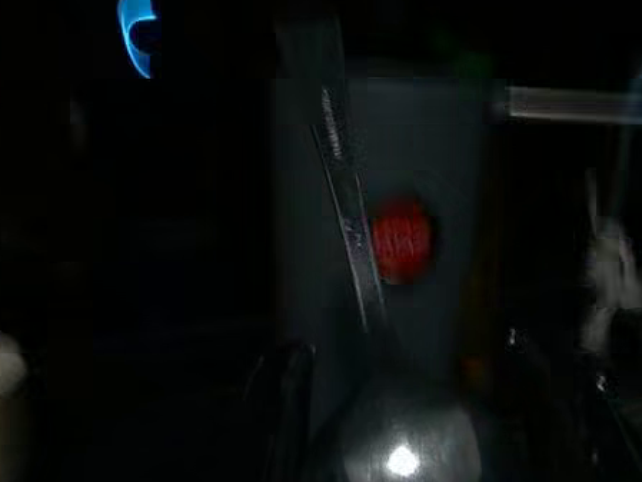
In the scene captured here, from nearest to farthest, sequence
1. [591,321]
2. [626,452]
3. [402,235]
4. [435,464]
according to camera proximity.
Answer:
[626,452], [435,464], [402,235], [591,321]

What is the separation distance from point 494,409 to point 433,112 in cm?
21.5

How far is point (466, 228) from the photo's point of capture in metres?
0.31

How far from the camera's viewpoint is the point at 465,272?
323 mm

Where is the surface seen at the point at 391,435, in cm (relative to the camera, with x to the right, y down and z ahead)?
(1.2, 3.3, 9.8)

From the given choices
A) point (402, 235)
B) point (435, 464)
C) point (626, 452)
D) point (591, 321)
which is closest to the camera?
point (626, 452)

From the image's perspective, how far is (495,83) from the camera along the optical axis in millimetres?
305

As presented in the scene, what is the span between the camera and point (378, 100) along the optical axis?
0.28 m

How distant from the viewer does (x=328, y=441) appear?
0.10m

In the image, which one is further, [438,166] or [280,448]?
[438,166]

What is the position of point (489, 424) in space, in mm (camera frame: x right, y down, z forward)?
(28, 31, 96)

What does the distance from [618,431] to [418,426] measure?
0.112 feet

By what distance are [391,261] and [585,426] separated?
8.55 inches

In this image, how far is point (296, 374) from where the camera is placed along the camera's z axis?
0.312 feet

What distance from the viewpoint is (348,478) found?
9.4 cm

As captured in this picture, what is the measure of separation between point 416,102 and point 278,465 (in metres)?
0.24

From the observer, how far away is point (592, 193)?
45.2cm

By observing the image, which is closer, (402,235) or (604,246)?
(402,235)

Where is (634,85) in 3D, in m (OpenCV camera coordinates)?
(0.240, -0.120, 0.422)

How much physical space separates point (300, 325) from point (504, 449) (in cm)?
23.4

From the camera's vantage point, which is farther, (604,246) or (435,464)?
(604,246)

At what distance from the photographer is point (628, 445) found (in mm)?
71

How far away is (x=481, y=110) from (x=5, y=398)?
28.6cm
